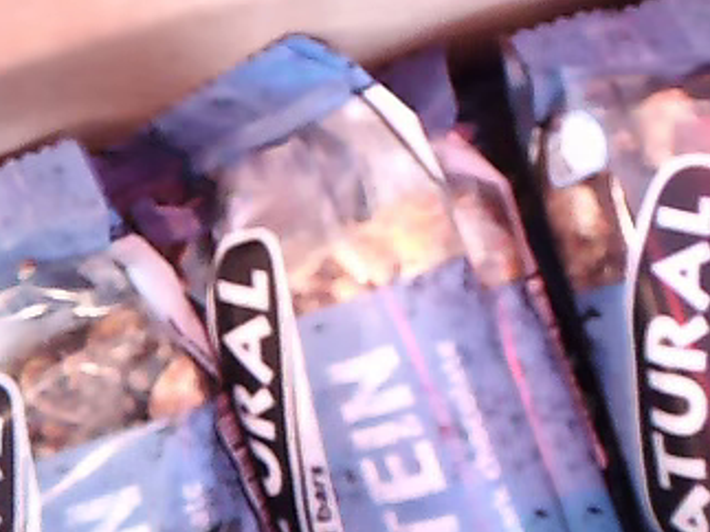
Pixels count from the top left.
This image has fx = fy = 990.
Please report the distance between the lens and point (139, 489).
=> 5.2 in
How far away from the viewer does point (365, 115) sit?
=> 5.3 in
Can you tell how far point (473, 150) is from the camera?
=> 5.6 in
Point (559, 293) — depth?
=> 5.6 in
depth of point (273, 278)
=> 5.3 in
